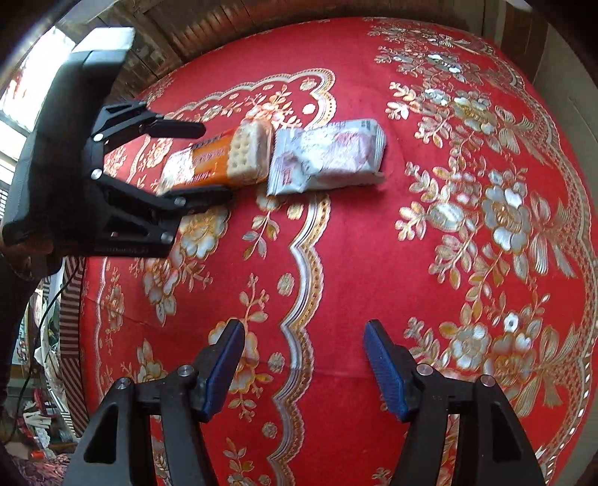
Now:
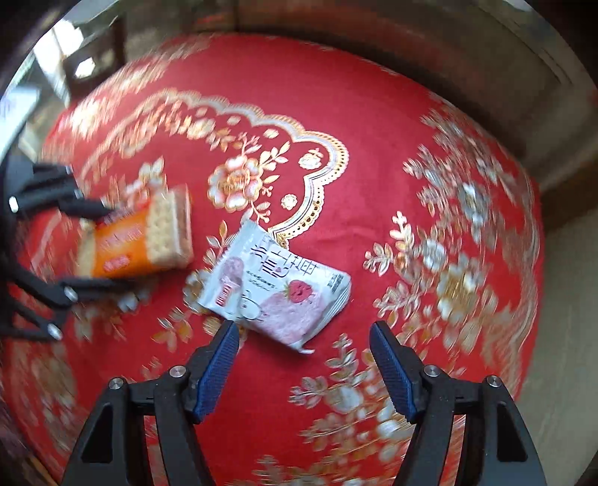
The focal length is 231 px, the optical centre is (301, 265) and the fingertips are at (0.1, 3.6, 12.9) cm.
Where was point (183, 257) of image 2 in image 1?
[259, 171]
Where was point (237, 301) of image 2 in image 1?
[301, 172]
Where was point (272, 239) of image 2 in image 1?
[310, 129]
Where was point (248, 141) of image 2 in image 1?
[254, 98]
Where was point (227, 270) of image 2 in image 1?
[281, 163]
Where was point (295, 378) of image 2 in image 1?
[393, 215]
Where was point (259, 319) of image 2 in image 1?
[324, 167]
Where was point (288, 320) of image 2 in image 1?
[347, 156]
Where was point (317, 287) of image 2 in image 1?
[355, 130]
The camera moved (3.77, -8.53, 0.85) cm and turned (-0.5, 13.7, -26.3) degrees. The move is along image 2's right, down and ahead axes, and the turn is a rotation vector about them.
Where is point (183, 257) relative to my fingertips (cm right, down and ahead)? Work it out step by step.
Same point in image 1: (259, 171)
Lens distortion: too large to triangulate
Depth ~ 13.4 cm
Right of the camera ~ -7.5 cm
Down from the camera ~ -0.5 cm
From the fingertips = (right, down, depth) - fingertips = (-7.5, -0.5, 13.4) - (0.1, 3.6, 12.9) = (-7.6, -4.1, 0.5) cm
Is that point where the fingertips would close? no
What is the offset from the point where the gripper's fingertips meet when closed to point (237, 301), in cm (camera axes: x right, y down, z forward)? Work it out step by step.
Same point in image 1: (301, 172)
Lens distortion: small
Without the rotation = (301, 172) rotated by (0.5, -13.7, 26.3) degrees = (289, 166)
Shift in y = 166 - 301 = -135 px
Pixels from centre = 166 - 265 = -99 px
Depth = (focal length * move down - pixels from centre * move ahead) / shift = (231 * (-8.53) - (-99) * 0.85) / (-135) = (-1970.43 - (-84.15)) / (-135) = -1886.28 / (-135) = 14.0 cm
Right of the camera ~ -4.0 cm
Down from the camera ~ 2.3 cm
From the fingertips = (right, down, depth) - fingertips = (-4.0, 2.3, 14.0) - (0.1, 3.6, 12.9) = (-4.1, -1.3, 1.1) cm
Is that point where the fingertips would close? maybe
